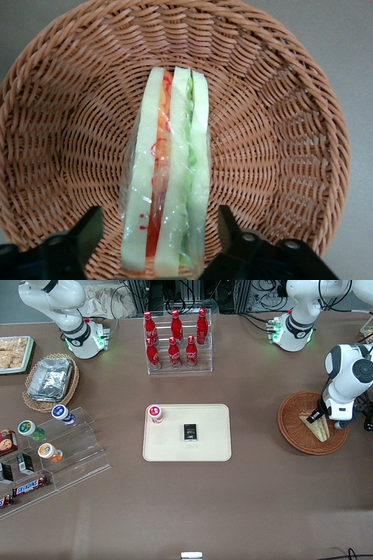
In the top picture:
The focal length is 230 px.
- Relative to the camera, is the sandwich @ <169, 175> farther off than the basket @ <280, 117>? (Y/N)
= N.
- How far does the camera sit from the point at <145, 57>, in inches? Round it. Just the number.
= 8
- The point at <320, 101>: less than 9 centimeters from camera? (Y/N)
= N.
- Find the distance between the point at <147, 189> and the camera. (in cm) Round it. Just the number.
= 13
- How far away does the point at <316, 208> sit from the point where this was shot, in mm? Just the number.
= 191
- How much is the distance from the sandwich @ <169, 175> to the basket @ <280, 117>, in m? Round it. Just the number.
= 0.12
